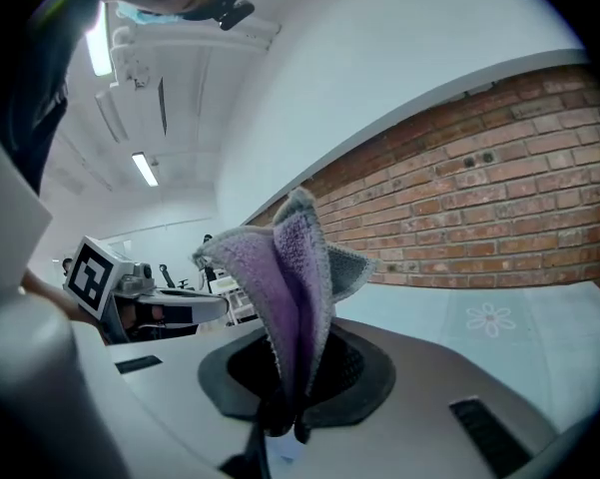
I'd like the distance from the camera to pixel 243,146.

1.453 meters

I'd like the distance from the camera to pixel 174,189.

2.860 meters

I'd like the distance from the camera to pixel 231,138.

1.793 meters

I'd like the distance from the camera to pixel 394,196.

0.561 meters

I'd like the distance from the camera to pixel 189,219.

3.009 meters

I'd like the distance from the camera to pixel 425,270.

0.496 meters

